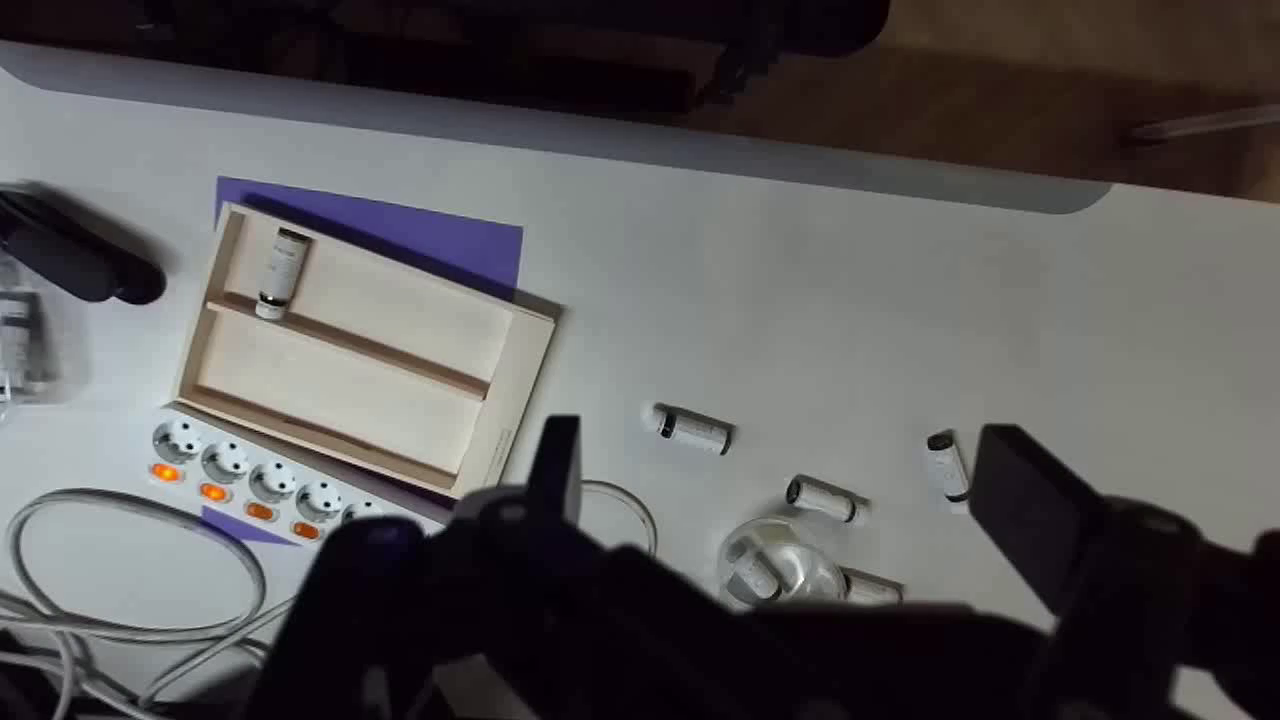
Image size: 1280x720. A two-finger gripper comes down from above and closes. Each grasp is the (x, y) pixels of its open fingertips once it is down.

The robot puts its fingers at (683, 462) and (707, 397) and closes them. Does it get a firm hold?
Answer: Yes

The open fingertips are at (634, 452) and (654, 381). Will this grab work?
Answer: No

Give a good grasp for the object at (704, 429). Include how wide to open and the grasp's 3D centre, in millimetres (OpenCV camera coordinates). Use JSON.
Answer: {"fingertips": [[683, 449], [698, 406]], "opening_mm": 44, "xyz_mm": [45, 60, 690]}

